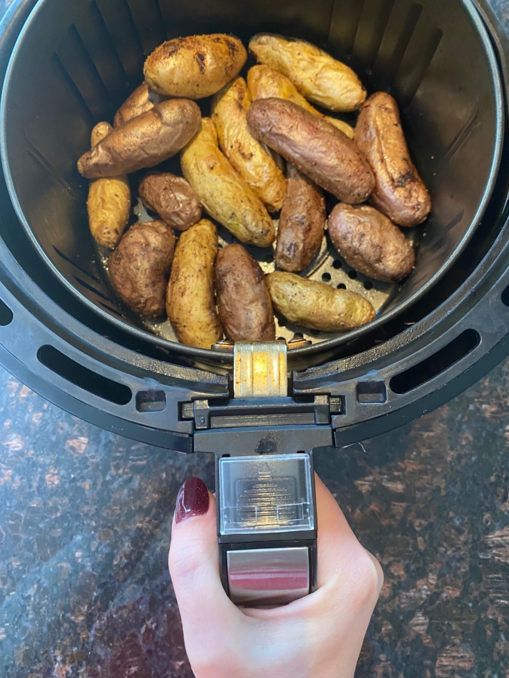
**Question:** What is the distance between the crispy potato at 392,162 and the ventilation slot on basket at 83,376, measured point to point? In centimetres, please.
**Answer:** Somewhere around 20.1 cm.

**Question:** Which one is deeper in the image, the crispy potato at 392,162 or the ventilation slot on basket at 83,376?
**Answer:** The crispy potato, it's more distant.

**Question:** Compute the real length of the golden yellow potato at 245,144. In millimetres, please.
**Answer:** It's about 75 mm long.

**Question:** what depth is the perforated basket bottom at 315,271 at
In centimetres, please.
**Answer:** 35.4 cm.

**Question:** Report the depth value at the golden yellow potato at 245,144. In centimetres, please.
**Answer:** I'd say 33.3 cm.

